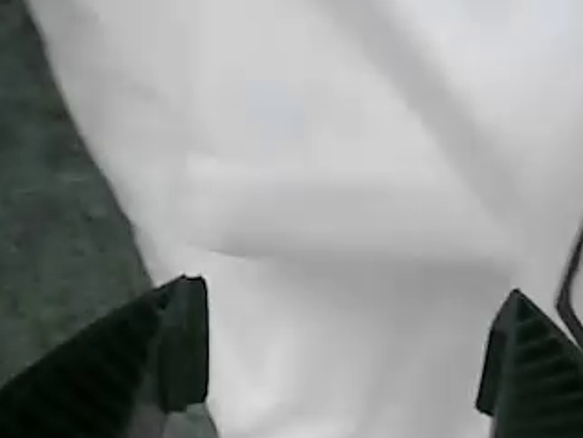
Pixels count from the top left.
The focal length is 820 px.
Q: Looking at this photo, would you say pixel (17, 246) is nearer to the camera than pixel (151, 400)?
A: no
Q: Looking at this photo, would you say pixel (255, 92) is nearer to the camera than pixel (189, 433)?
A: yes
Q: Camera-to-white shirt at (393, 59) range (mm)?
A: approx. 155 mm
Q: What's the as-the-crow-flies distance from the white shirt at (393, 59) to pixel (17, 246) (mm)?
A: approx. 85 mm
Q: does pixel (231, 103) sit further than 70 mm away from the lens
A: yes
Q: Pixel (77, 191) — depth (mm)?
A: approx. 164 mm
Q: what is distance of pixel (81, 235) to the camera
Answer in mm.
A: approx. 168 mm
